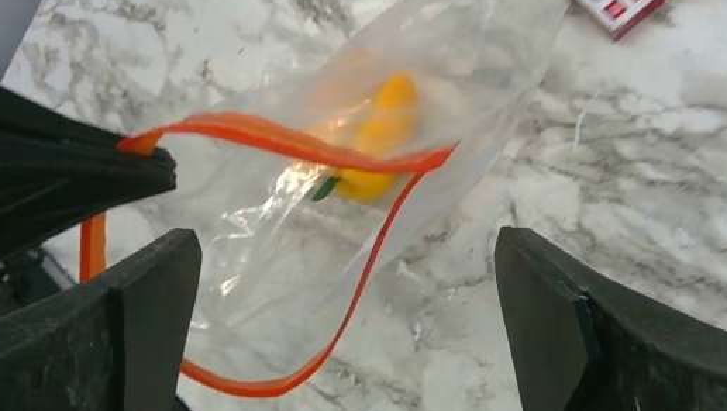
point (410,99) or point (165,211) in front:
Point (410,99)
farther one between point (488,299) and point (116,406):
Point (488,299)
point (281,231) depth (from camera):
17.0 inches
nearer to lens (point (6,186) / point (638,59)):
Point (6,186)
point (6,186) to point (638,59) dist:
12.2 inches
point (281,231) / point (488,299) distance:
6.1 inches
